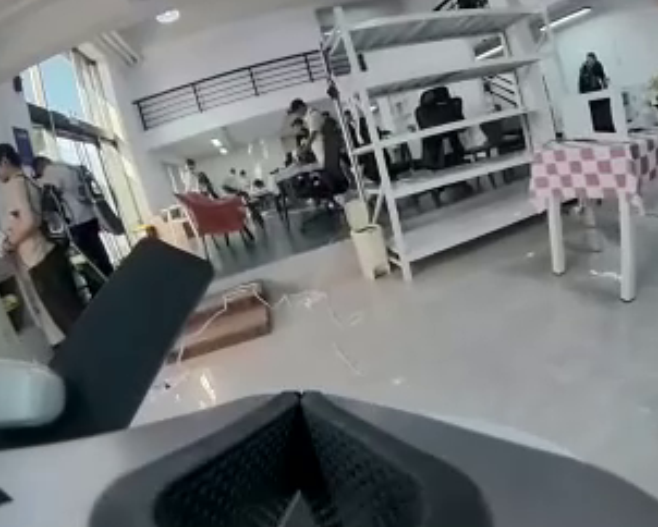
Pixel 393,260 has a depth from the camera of 2.60 metres.
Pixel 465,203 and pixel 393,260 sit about 1.16 metres from each other.
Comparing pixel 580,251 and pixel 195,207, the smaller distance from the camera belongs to pixel 580,251.
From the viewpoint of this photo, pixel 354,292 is 2.44 metres away.
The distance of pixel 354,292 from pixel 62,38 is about 3.12 metres.
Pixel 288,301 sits 2.59 metres from the camera.
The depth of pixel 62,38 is 1.82 metres.
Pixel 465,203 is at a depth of 3.15 metres.
